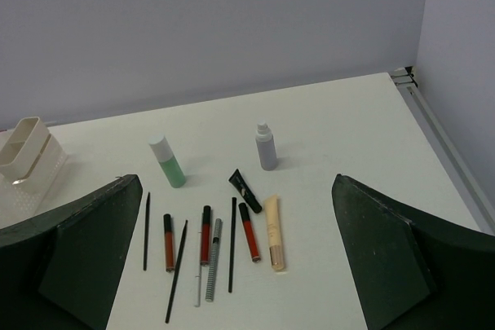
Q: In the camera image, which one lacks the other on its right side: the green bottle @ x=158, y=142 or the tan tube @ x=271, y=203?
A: the tan tube
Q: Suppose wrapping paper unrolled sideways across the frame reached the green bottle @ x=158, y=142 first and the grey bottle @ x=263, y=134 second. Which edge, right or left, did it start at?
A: left
